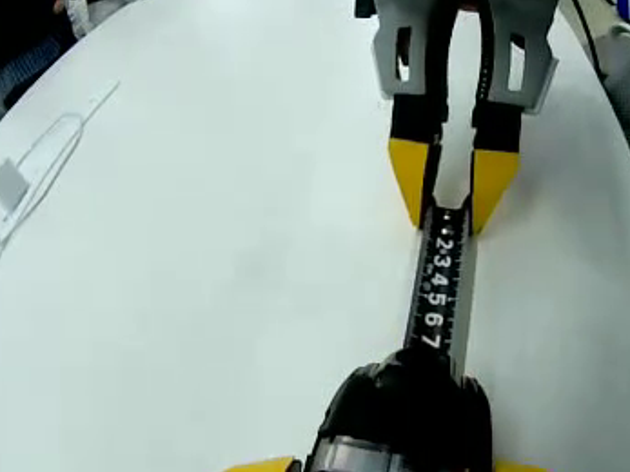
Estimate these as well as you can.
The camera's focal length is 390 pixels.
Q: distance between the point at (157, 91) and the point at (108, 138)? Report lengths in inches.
3.2 in
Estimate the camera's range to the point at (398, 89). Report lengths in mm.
Somewhere near 179 mm.
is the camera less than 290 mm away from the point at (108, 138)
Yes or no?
no
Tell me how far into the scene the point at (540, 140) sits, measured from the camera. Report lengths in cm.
The camera is 22.5 cm from the point at (540, 140).
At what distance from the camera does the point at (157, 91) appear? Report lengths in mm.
Depth: 411 mm.
